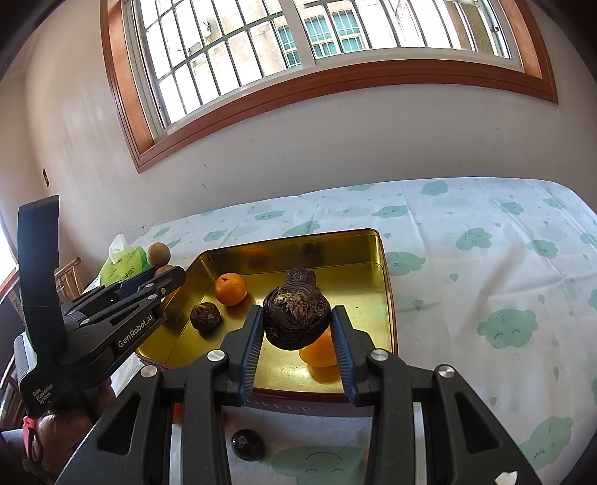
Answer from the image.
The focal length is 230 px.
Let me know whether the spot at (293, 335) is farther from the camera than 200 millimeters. No
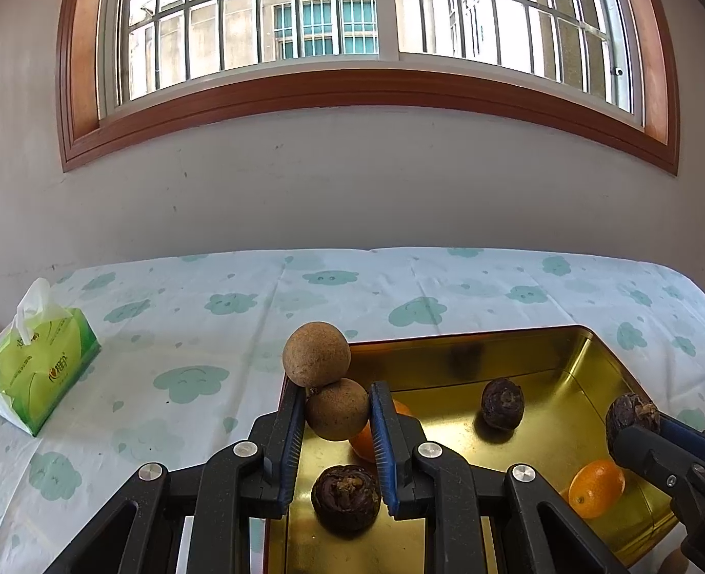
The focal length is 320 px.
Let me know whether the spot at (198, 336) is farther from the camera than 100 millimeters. Yes
